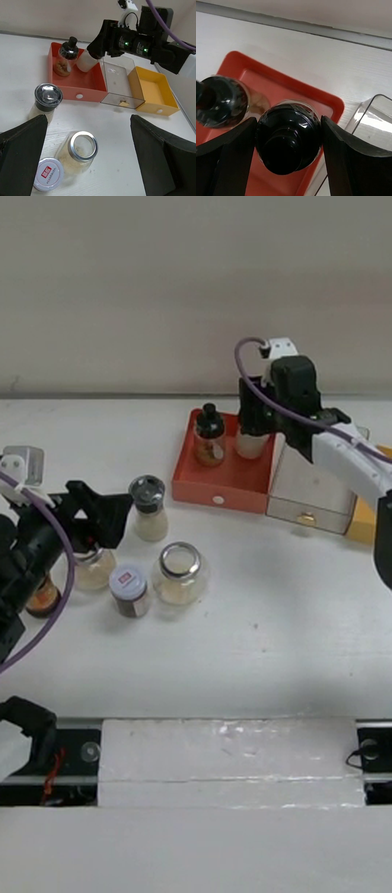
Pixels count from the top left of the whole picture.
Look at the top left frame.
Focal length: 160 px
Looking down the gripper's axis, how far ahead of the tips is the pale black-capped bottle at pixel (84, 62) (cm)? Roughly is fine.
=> 37 cm from the fingertips.
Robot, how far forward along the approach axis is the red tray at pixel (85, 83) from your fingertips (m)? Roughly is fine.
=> Estimated 0.34 m.
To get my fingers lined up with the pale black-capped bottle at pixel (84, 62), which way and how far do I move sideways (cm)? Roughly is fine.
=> Best guess: 3 cm to the left.
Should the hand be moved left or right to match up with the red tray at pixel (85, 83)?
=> I'd say left.
